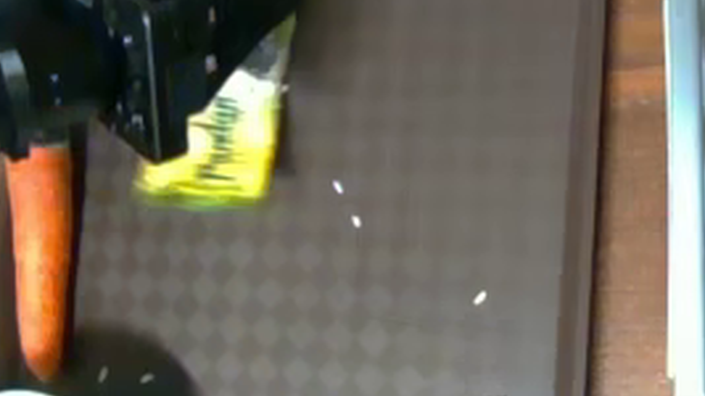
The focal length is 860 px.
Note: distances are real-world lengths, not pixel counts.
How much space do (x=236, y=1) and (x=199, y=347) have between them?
16.1 centimetres

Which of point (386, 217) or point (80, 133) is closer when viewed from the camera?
point (386, 217)

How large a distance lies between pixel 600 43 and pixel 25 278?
0.29 metres

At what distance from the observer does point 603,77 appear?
1.178ft

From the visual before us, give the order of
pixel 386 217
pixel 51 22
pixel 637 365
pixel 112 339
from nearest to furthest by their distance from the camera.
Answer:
1. pixel 51 22
2. pixel 637 365
3. pixel 386 217
4. pixel 112 339

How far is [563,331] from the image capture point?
0.35m

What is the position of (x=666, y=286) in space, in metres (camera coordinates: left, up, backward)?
(-0.129, -0.036, -0.336)

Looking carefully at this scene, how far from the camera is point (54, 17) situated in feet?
1.03

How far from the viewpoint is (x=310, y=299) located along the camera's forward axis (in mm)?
398

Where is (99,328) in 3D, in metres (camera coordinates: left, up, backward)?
(0.120, -0.064, -0.442)

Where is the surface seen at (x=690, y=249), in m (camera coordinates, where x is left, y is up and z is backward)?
(-0.101, -0.016, -0.244)

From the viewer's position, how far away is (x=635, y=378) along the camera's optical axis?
0.34m

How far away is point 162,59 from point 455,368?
0.561ft

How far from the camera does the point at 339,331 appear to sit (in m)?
0.39

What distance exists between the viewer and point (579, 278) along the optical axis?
13.74 inches

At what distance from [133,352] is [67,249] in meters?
0.06

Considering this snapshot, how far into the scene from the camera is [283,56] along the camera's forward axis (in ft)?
1.38

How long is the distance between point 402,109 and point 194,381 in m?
0.16

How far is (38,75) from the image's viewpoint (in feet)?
1.01

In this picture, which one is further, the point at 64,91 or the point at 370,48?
the point at 370,48

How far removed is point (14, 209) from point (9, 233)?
33 mm

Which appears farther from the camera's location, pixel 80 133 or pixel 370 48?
pixel 80 133

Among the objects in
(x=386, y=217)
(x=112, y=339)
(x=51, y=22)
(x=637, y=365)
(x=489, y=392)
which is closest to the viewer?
(x=51, y=22)
